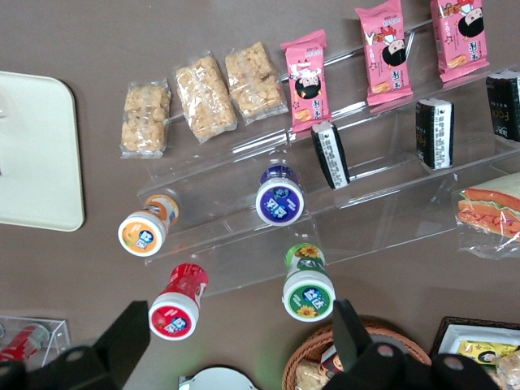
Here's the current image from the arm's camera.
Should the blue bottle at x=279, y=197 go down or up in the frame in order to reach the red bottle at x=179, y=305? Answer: down
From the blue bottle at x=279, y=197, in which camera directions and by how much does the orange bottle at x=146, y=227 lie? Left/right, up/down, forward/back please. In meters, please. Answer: left: 0.159, then down: 0.036, then forward: 0.022
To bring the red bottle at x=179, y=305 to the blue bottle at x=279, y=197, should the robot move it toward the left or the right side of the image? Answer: right
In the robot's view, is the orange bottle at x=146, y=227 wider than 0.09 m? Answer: no
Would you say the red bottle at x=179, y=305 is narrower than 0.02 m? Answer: no
